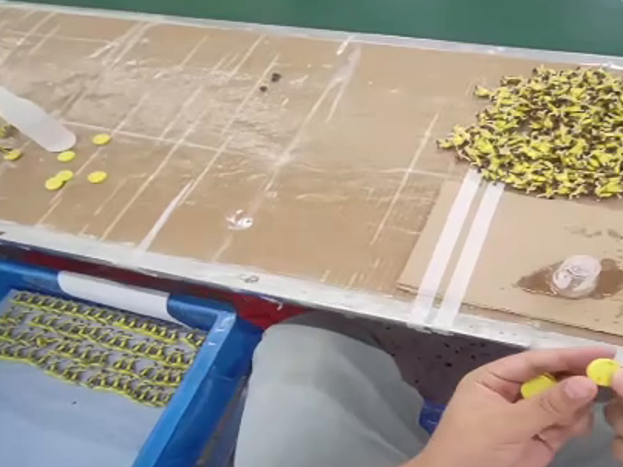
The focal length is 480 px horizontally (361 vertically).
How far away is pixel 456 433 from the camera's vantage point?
9.44 inches

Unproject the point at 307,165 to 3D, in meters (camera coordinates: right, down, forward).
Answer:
(-0.001, -0.088, 0.517)

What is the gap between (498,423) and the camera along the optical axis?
22.6 cm

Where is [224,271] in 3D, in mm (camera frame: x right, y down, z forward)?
(-77, 48, 466)

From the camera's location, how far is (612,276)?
1.170 ft

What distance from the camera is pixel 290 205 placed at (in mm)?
492

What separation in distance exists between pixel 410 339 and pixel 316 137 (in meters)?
0.678

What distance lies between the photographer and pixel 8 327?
772 mm

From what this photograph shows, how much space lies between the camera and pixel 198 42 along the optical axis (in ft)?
2.219

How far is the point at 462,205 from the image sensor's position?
43.5 centimetres

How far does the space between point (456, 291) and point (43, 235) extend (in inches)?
16.40

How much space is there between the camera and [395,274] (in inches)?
16.24

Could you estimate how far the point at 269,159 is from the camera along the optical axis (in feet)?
1.761

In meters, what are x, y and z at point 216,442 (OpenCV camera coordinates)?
(-0.119, 0.340, 0.590)
